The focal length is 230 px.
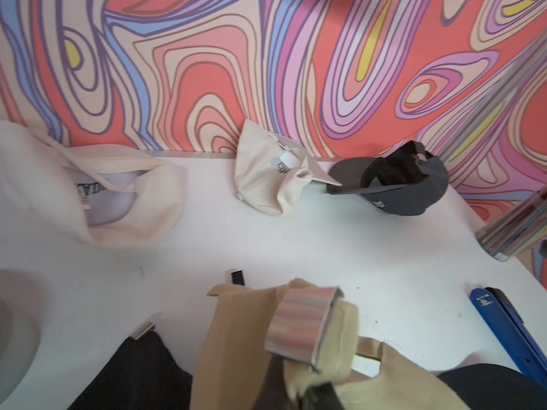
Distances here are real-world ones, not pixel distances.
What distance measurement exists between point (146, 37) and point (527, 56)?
862 millimetres

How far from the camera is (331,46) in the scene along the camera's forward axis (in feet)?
1.369

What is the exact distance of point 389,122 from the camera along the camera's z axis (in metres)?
0.586

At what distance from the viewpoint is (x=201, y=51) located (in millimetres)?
374

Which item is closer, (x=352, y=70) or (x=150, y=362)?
(x=150, y=362)

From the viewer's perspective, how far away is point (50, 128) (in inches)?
15.62

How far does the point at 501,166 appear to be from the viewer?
60.1 cm

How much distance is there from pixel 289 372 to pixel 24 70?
48.4cm

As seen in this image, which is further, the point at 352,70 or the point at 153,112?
the point at 352,70

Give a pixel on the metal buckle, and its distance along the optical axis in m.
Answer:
(302, 321), 0.074 m

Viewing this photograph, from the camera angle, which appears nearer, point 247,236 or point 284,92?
point 247,236

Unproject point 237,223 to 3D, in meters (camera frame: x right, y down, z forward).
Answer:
(-0.059, 0.029, 0.392)

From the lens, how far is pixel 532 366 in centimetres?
33.4

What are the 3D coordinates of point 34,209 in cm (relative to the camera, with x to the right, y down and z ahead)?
(-22.6, 0.4, 24.1)

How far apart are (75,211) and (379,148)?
67.4cm

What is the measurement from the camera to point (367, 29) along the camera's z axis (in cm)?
40.9

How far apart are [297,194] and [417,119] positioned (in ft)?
1.547

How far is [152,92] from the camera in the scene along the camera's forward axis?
39.8 cm
